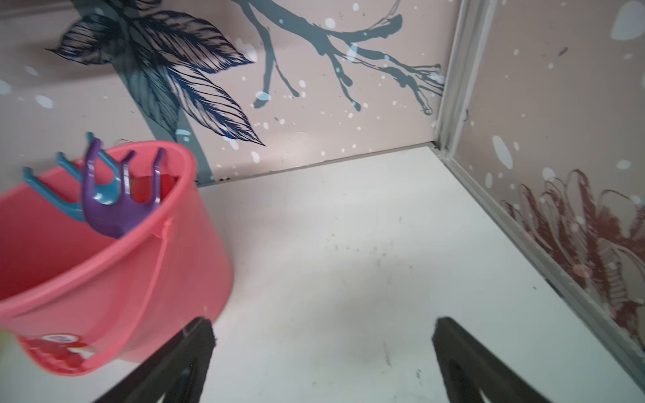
Should the end effector go left or right so it's aligned with the purple fork near (113, 219)?
Left
how far from the bucket near (99, 297) are the gripper tips right now
Roughly is fine. Say it as you would aloud.
Nineteen centimetres
Along the direction of approach, how far does the purple fork near (113, 219) lie ahead of the tips? Roughly is fine. Say it as you would aloud.
Fourteen centimetres
